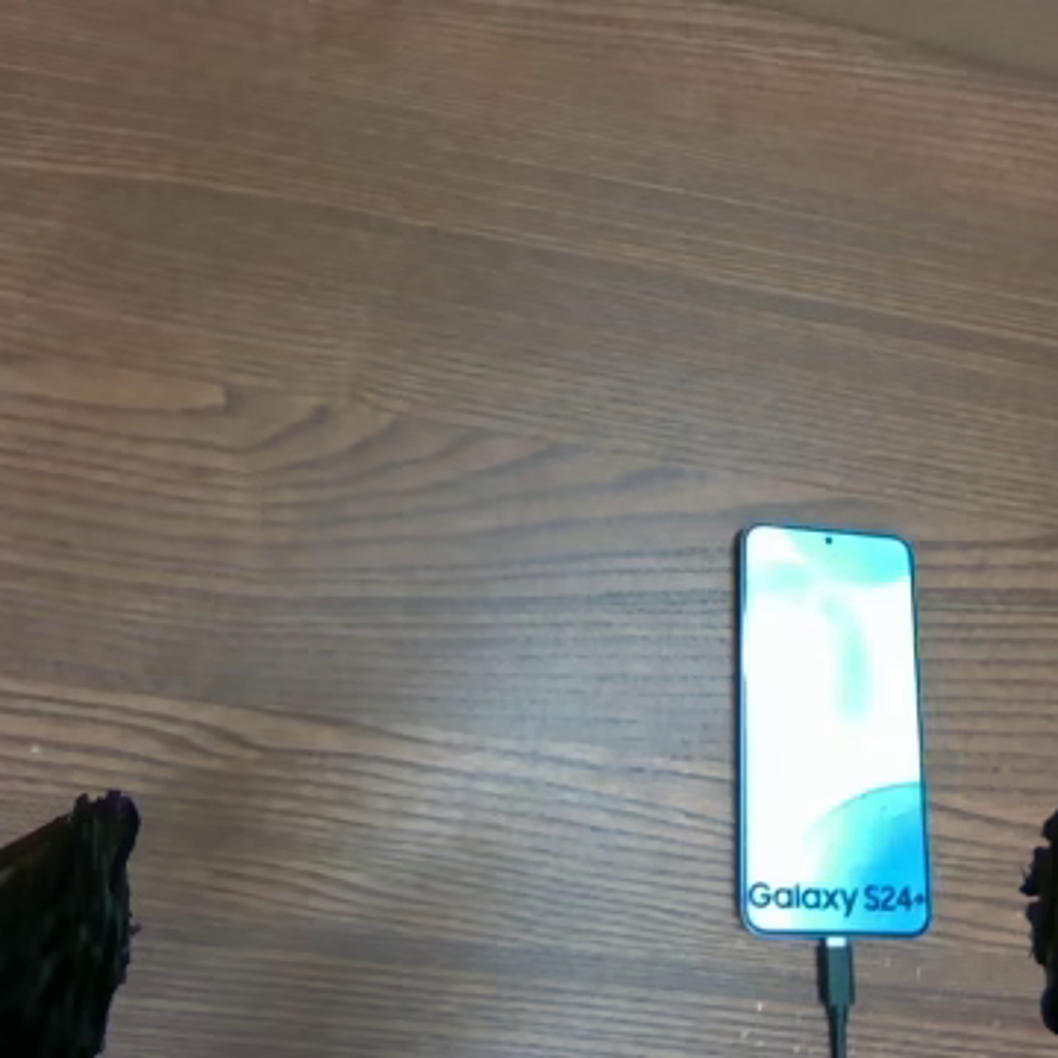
Width-wise, the phone comes in at 74 mm.
In this image, the depth of the phone is roughly 366 mm.
At its longest, the phone measures roughly 155 mm.
